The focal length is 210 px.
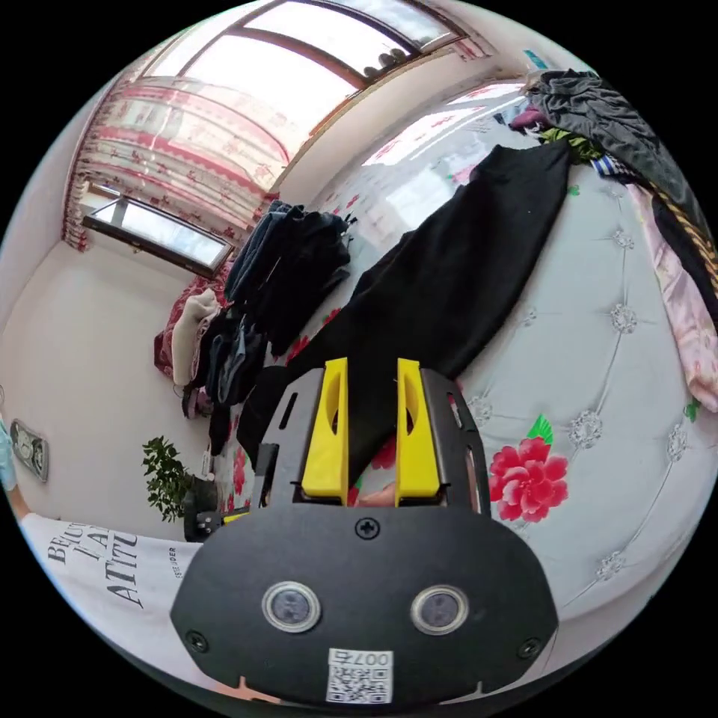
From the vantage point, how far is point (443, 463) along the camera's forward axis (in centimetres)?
6.4

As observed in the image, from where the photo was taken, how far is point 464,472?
0.061m

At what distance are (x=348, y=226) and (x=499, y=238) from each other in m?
0.583

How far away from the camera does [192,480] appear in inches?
29.65

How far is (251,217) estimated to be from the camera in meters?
1.281

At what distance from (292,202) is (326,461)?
180.3 cm

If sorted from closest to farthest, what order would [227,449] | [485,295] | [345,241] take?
[485,295] < [345,241] < [227,449]

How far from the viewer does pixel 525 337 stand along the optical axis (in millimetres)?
176

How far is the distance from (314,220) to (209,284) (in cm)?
139.4

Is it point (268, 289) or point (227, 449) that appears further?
point (227, 449)

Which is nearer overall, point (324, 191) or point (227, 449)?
point (227, 449)

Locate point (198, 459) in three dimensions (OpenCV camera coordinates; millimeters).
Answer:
(-1093, 650, 1121)

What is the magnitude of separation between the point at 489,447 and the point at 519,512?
0.071 metres

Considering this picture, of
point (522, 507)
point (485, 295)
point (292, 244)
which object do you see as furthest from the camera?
point (292, 244)

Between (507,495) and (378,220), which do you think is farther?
(378,220)

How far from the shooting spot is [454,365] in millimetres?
221

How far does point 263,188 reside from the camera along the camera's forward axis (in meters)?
1.128

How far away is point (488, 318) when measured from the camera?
20.6 cm

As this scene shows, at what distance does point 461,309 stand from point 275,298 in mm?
475

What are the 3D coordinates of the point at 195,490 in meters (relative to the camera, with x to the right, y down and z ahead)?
(-0.764, 0.591, 0.713)

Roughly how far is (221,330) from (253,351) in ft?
0.473

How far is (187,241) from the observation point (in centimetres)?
130.0

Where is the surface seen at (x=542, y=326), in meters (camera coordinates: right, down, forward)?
(0.191, -0.040, 0.164)
